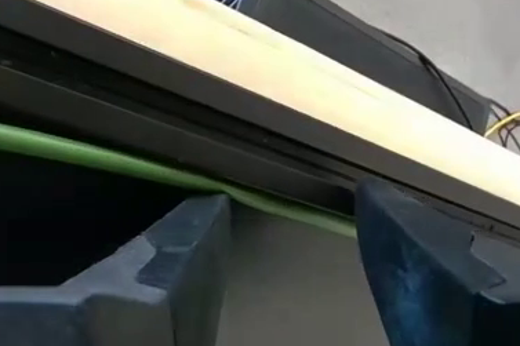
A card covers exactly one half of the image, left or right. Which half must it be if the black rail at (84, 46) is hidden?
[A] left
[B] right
A

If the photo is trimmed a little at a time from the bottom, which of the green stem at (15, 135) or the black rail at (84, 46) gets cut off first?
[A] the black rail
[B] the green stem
B

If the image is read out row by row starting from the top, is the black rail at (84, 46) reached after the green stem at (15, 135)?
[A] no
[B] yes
A

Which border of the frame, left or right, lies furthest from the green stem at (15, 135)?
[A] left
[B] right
B

